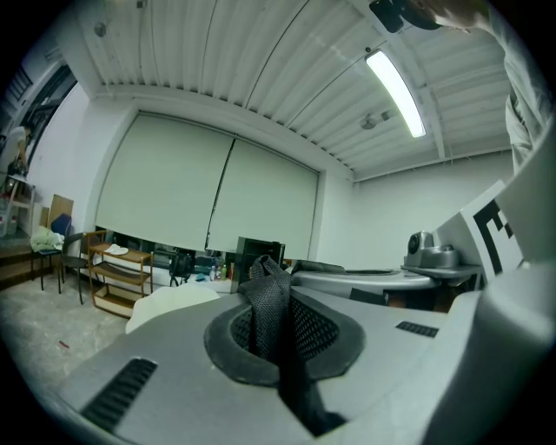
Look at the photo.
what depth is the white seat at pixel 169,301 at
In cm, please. 75.3
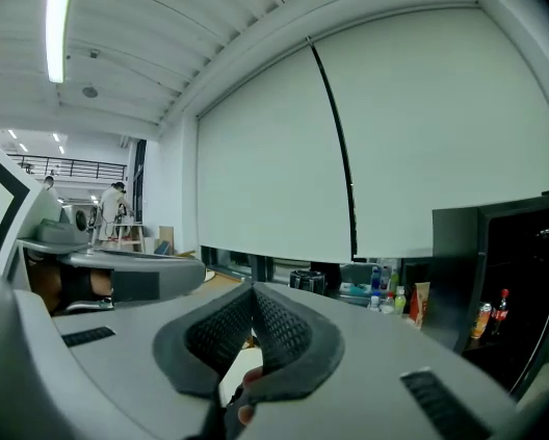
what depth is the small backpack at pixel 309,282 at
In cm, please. 93.9
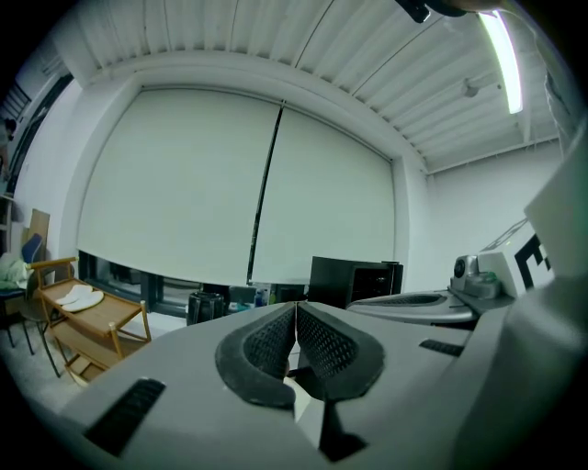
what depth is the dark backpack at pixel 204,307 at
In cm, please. 71.9
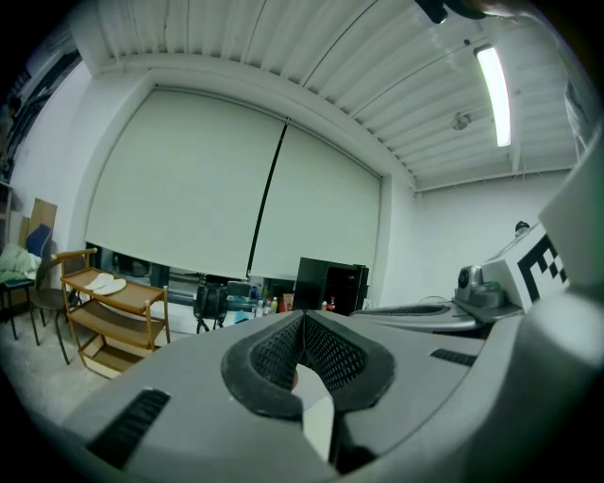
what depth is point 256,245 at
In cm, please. 120.6
